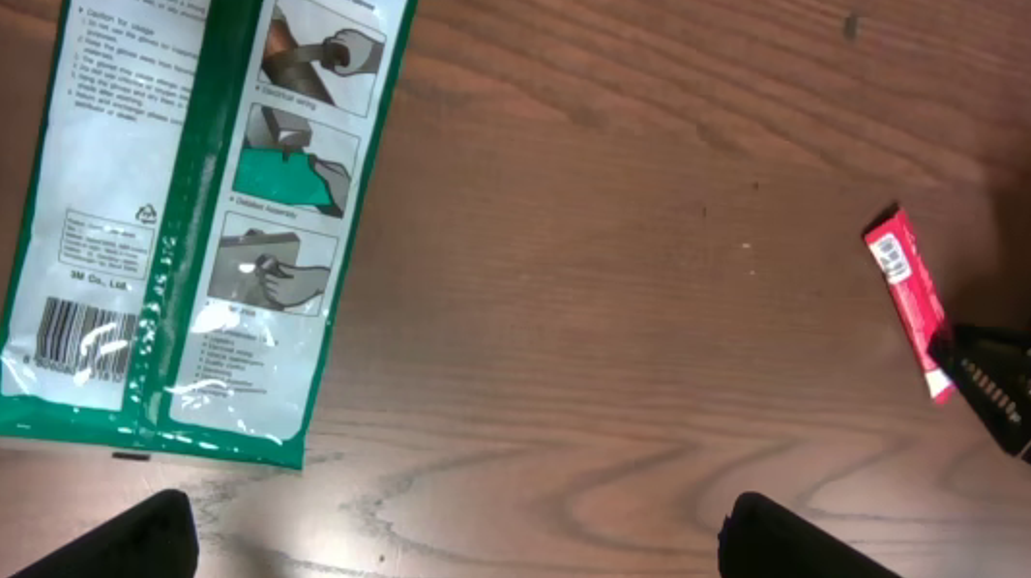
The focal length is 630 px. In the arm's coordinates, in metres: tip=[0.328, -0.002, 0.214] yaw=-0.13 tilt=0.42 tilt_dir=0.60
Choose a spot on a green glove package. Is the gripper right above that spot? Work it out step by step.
Green glove package: at (227, 58)
Going straight down, the gripper lands at: (309, 299)
Gap right in the image ≈ -0.031 m
Gap up in the image ≈ 0.104 m
Image right, in the arm's axes = (cos(yaw), sin(yaw)) = (cos(-0.13), sin(-0.13)) = (0.992, -0.130)
Image up, in the arm's axes = (-sin(yaw), cos(yaw)) = (0.130, 0.992)
Move = gap right * image right + gap up * image up = -0.031 * (0.992, -0.130) + 0.104 * (0.130, 0.992) = (-0.017, 0.107) m
New position = tip + move = (0.328, -0.002) + (-0.017, 0.107) = (0.311, 0.105) m
Length of the move = sqrt((-0.017)^2 + 0.107^2) = 0.108 m
Lined up (within 0.02 m)? 0.108 >= 0.02, so no
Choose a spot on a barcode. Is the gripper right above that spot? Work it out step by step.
Barcode: at (86, 333)
Going straight down, the gripper lands at: (309, 299)
Gap right in the image ≈ -0.094 m
Gap up in the image ≈ -0.010 m
Image right, in the arm's axes = (cos(yaw), sin(yaw)) = (cos(-0.13), sin(-0.13)) = (0.992, -0.130)
Image up, in the arm's axes = (-sin(yaw), cos(yaw)) = (0.130, 0.992)
Move = gap right * image right + gap up * image up = -0.094 * (0.992, -0.130) + (-0.010) * (0.130, 0.992) = (-0.095, 0.002) m
New position = tip + move = (0.328, -0.002) + (-0.095, 0.002) = (0.233, 0.000) m
Length of the move = sqrt((-0.095)^2 + 0.002^2) = 0.095 m
Lined up (within 0.02 m)? 0.095 >= 0.02, so no
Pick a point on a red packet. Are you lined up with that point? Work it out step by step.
Red packet: at (888, 238)
Going straight down, the gripper lands at: (309, 299)
Gap right in the image ≈ 0.370 m
Gap up in the image ≈ 0.022 m
Image right, in the arm's axes = (cos(yaw), sin(yaw)) = (cos(-0.13), sin(-0.13)) = (0.992, -0.130)
Image up, in the arm's axes = (-sin(yaw), cos(yaw)) = (0.130, 0.992)
Move = gap right * image right + gap up * image up = 0.370 * (0.992, -0.130) + 0.022 * (0.130, 0.992) = (0.370, -0.026) m
New position = tip + move = (0.328, -0.002) + (0.370, -0.026) = (0.698, -0.028) m
Length of the move = sqrt(0.370^2 + (-0.026)^2) = 0.371 m
Lined up (within 0.02 m)? 0.371 >= 0.02, so no
